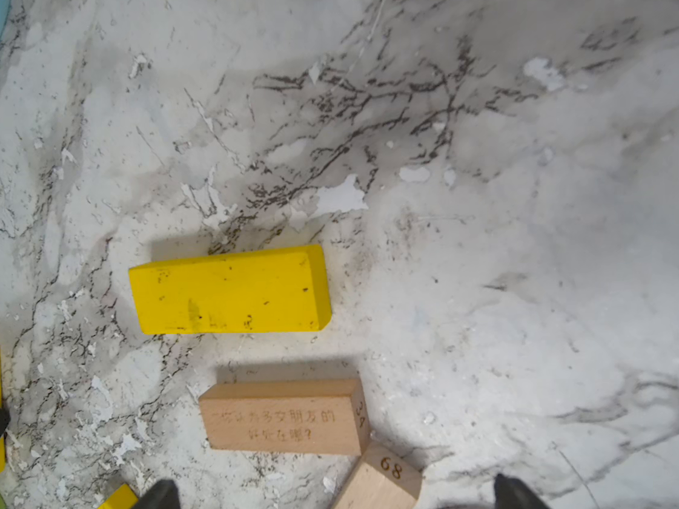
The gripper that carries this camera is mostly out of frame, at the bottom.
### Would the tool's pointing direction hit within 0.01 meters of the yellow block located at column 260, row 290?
no

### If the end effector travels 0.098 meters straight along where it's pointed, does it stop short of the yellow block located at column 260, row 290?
no

